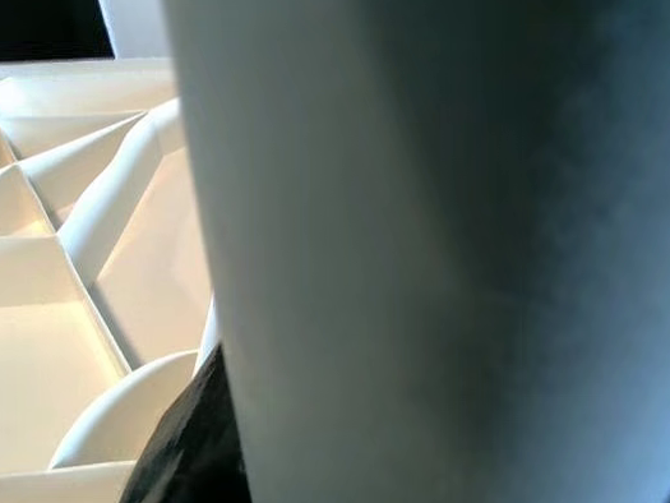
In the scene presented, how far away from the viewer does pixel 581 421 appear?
5.0 cm

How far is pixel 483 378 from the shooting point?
0.161ft

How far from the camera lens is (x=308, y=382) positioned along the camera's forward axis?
0.06 m

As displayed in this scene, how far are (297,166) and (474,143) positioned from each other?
0.052 feet

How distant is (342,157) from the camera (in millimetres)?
46

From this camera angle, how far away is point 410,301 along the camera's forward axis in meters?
0.05

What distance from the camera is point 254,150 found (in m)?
0.05

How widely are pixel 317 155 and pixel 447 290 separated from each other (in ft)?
0.06

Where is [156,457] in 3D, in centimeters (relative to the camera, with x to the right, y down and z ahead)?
(-2.1, 2.4, 6.1)

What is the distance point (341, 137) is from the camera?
0.148 feet

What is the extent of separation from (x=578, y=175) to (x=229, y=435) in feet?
0.16

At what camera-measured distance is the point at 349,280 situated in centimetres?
4.9

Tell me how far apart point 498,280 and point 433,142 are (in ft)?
0.04

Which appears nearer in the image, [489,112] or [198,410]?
[489,112]

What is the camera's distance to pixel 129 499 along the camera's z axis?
0.06 meters

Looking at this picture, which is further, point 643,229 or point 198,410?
point 198,410

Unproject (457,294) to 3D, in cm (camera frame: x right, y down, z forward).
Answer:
(1.1, 0.4, 4.7)

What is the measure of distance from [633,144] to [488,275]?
0.052 ft

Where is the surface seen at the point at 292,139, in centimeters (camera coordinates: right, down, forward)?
(-0.4, -1.0, 4.7)
